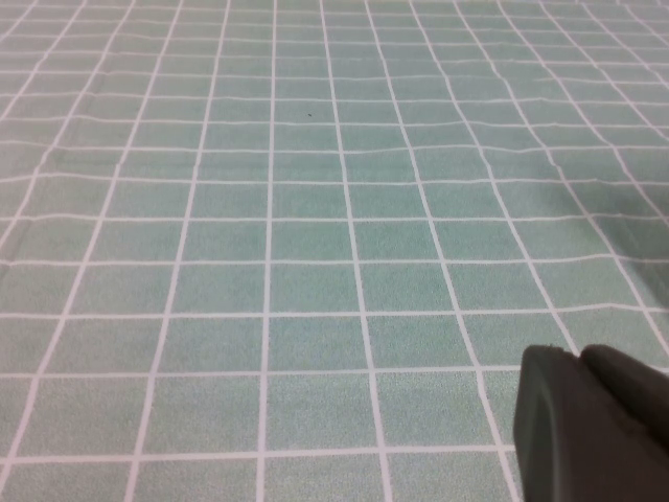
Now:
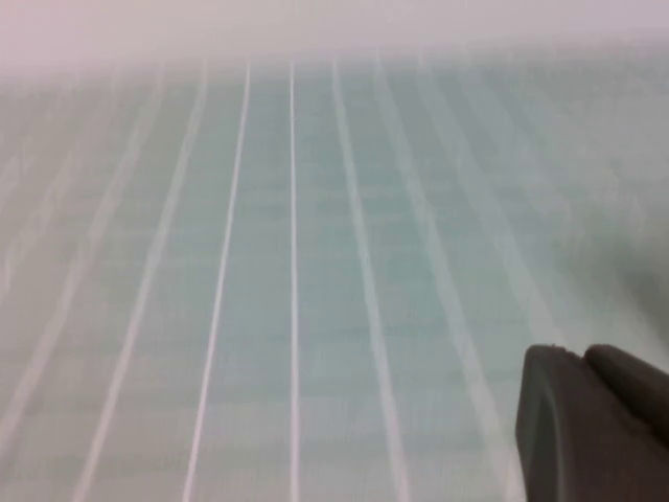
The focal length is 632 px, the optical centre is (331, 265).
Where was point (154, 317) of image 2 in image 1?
[125, 194]
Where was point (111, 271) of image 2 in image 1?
[80, 144]
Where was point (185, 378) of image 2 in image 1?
[157, 256]
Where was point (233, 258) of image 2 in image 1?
[211, 139]
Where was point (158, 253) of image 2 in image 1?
[131, 128]
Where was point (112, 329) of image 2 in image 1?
[81, 204]
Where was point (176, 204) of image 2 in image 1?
[151, 78]
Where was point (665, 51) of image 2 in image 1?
out of view
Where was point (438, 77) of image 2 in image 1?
out of view
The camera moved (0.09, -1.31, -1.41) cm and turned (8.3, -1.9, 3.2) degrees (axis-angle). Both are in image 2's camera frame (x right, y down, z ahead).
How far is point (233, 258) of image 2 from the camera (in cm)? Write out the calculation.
Same point in image 1: (211, 139)
Lens distortion: small
With the camera's turn undone = (211, 139) rotated by (-8.3, 1.9, -3.2) degrees = (230, 239)
Shift in y = 239 - 258 = -19 px
Pixels from centre = 239 - 265 = -26 px
Depth = (focal length × move down - pixels from centre × move ahead) / shift = (632 × (-1.31) - (-26) × (-1.41)) / (-19) = (-827.92 - 36.66) / (-19) = -864.58 / (-19) = 45.5 cm
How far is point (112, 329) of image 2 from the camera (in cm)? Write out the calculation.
Same point in image 1: (81, 204)
Lens distortion: small
With the camera's turn undone = (81, 204) rotated by (-8.3, 1.9, -3.2) degrees = (105, 309)
Shift in y = 309 - 329 = -20 px
Pixels from centre = 309 - 265 = 44 px
Depth = (focal length × move down - pixels from centre × move ahead) / shift = (632 × (-1.31) - 44 × (-1.41)) / (-20) = (-827.92 - (-62.04)) / (-20) = -765.88 / (-20) = 38.3 cm
